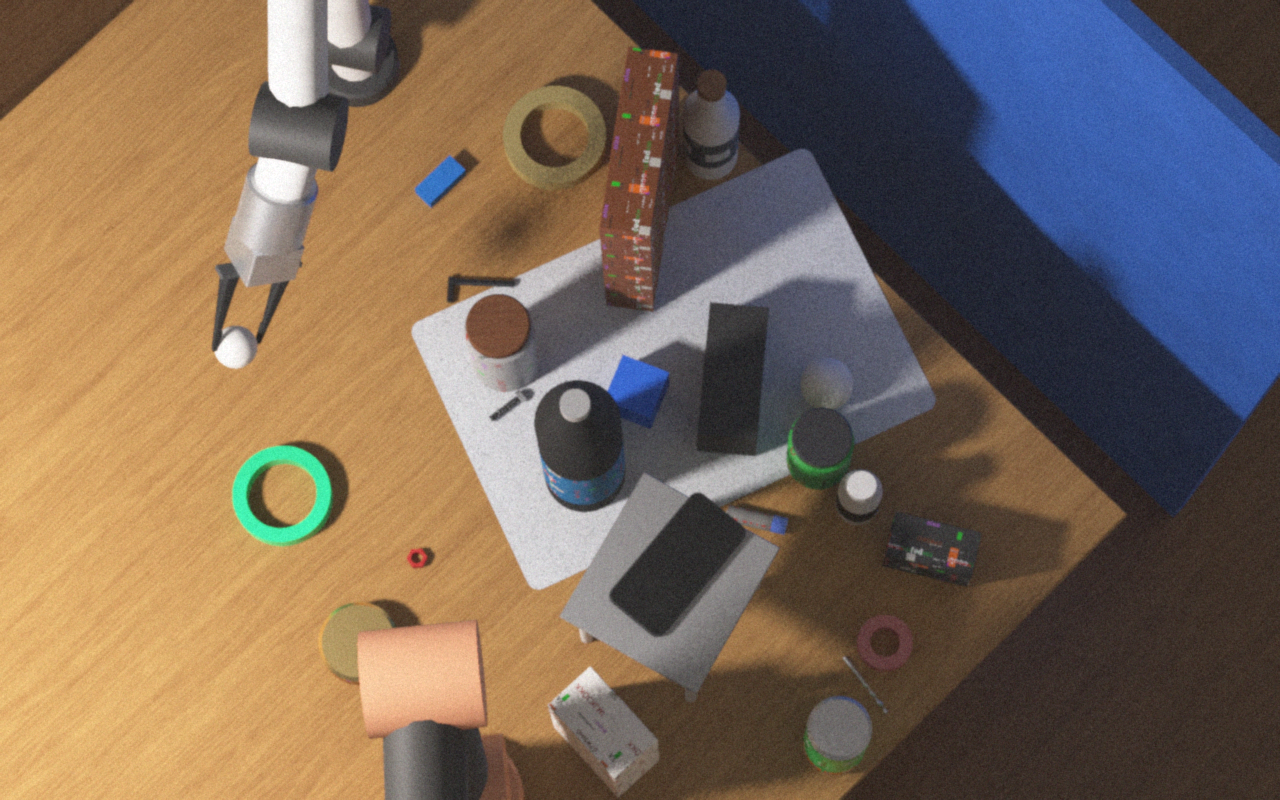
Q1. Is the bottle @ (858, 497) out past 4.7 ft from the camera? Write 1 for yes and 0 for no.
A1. 1

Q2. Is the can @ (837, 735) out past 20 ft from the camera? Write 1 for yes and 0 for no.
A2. 0

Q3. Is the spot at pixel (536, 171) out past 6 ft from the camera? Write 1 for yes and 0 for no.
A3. 1

